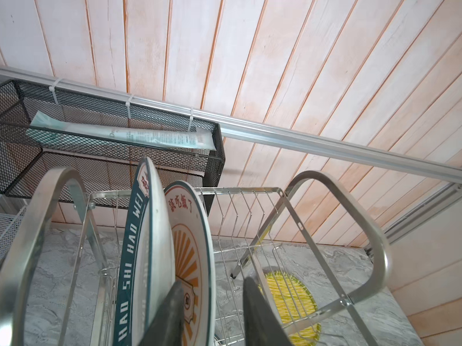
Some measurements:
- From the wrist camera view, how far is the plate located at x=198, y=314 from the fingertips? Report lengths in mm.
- 20 mm
